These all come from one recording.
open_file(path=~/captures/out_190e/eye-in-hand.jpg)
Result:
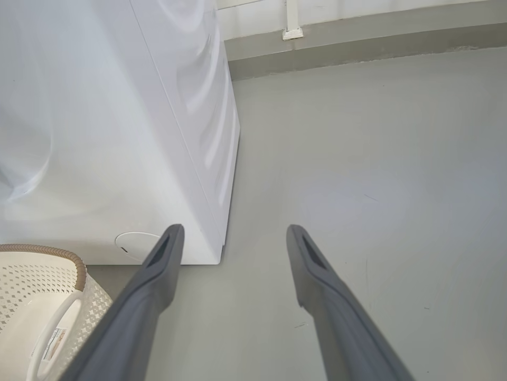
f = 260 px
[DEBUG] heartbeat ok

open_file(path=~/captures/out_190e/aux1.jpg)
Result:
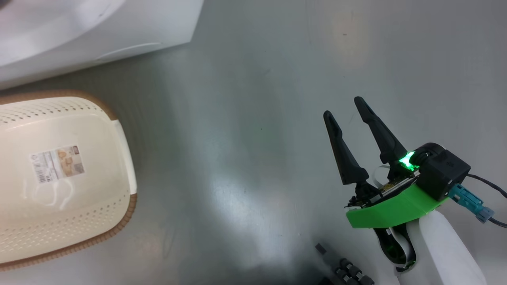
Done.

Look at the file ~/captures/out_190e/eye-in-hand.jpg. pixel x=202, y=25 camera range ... 38 centimeters
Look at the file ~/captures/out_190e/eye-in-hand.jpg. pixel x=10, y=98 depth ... 22 centimeters
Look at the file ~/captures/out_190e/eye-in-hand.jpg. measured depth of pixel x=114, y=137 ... 23 centimeters
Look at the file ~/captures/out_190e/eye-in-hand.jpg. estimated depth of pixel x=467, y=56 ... 76 centimeters
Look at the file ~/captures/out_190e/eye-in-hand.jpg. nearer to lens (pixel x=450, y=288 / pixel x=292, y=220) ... pixel x=450, y=288
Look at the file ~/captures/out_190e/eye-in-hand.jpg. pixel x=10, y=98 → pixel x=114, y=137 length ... 11 centimeters
